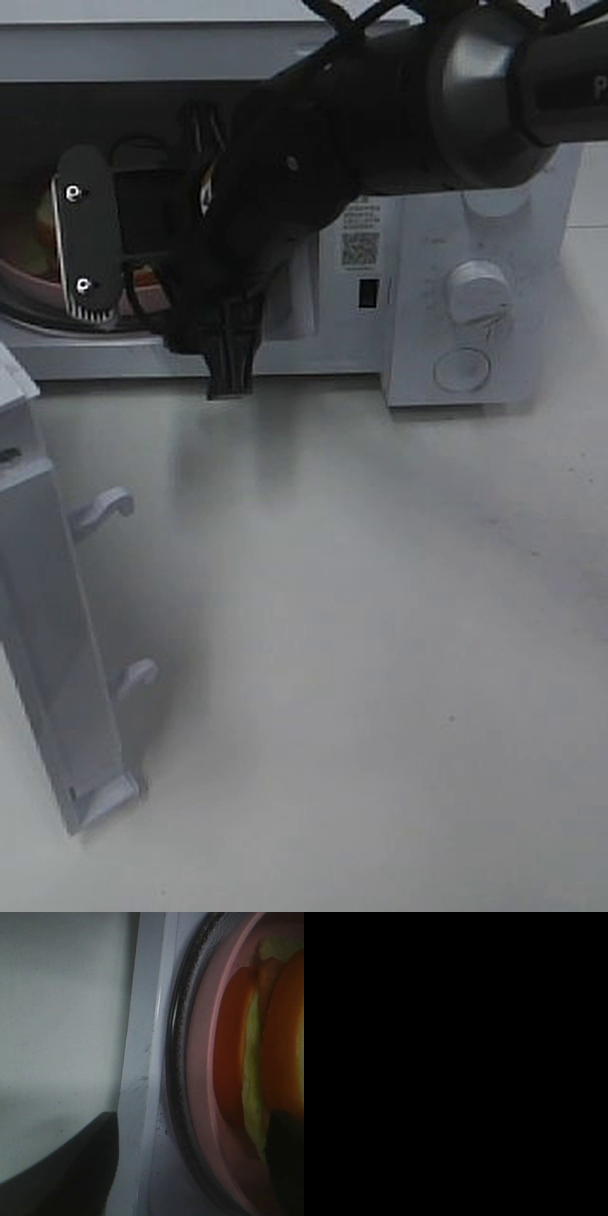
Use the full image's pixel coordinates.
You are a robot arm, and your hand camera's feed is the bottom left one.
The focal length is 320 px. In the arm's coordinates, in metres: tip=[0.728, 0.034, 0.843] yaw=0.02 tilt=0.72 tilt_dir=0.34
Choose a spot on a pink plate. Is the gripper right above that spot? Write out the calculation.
Pink plate: pixel (203, 1071)
Spot straight below the gripper: (89, 1085)
Gap right in the image ≈ 0.020 m
Gap up in the image ≈ 0.019 m
Image right, in the arm's axes = (cos(yaw), sin(yaw)) = (cos(0.02), sin(0.02)) = (1.000, 0.020)
Image up, in the arm's axes = (-sin(yaw), cos(yaw)) = (-0.020, 1.000)
Move = gap right × image right + gap up × image up = 0.020 × (1.000, 0.020) + 0.019 × (-0.020, 1.000) = (0.020, 0.019) m
New position = tip + move = (0.728, 0.034) + (0.020, 0.019) = (0.748, 0.053) m
Distance to move = √(0.020² + 0.019²) = 0.028 m
Lined up (within 0.02 m)? 0.028 ≥ 0.02, so no
